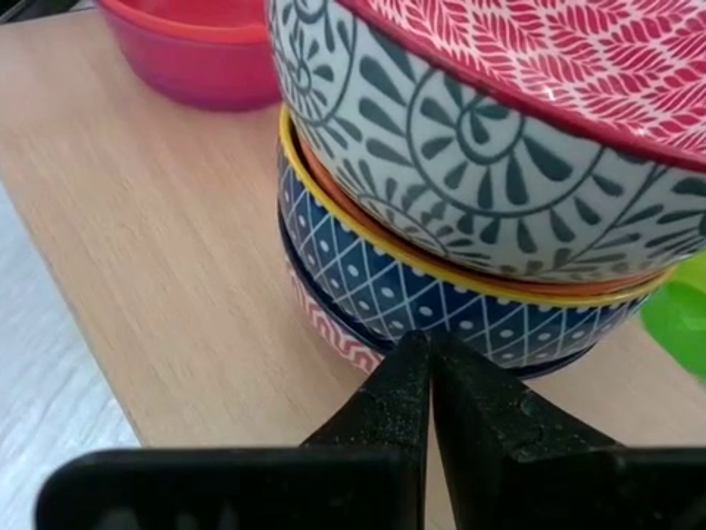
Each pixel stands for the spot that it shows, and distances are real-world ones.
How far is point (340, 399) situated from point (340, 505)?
0.461 ft

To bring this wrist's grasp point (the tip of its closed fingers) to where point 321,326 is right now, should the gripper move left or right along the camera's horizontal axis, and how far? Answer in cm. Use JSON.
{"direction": "left", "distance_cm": 2.7}

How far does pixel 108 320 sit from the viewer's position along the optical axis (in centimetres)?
17.9

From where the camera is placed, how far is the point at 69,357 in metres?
0.317

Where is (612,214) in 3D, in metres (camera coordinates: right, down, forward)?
(0.043, -0.008, 0.075)

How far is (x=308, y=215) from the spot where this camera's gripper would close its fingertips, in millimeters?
45

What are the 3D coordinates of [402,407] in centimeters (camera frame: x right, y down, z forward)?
(0.7, 2.0, 6.8)

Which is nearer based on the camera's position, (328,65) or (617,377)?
(328,65)

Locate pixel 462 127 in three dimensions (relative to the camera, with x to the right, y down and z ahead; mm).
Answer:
(17, -21, 72)

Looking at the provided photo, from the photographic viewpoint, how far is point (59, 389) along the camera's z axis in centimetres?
30.6

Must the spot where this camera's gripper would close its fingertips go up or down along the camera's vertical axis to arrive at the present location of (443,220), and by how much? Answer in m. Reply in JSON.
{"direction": "up", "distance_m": 0.029}

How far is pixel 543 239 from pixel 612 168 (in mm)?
19

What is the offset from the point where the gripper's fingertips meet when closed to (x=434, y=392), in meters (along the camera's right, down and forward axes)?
(-0.002, 0.005, -0.016)

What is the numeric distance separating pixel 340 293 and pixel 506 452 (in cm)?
7.5

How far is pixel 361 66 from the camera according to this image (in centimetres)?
7.6

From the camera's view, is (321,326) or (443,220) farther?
(321,326)

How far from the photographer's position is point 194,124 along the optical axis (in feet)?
0.776

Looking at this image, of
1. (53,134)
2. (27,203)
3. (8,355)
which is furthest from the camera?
(8,355)

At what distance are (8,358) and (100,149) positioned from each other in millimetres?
176

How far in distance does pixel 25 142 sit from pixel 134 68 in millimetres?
60

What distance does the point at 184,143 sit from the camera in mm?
229

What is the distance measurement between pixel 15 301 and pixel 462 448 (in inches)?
13.94

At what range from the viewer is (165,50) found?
207 millimetres

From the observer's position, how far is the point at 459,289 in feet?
0.342

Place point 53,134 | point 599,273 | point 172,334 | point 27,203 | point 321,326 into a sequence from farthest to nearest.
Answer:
point 53,134 > point 27,203 > point 172,334 > point 321,326 > point 599,273

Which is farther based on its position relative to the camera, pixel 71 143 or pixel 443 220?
pixel 71 143

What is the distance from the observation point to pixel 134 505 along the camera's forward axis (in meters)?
0.037
